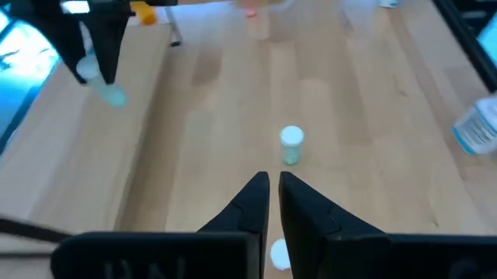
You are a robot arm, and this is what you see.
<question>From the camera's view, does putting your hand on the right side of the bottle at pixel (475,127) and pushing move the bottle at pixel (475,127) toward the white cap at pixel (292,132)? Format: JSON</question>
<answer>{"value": "yes"}</answer>
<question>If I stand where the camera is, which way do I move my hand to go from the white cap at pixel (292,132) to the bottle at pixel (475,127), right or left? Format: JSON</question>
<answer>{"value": "right"}</answer>
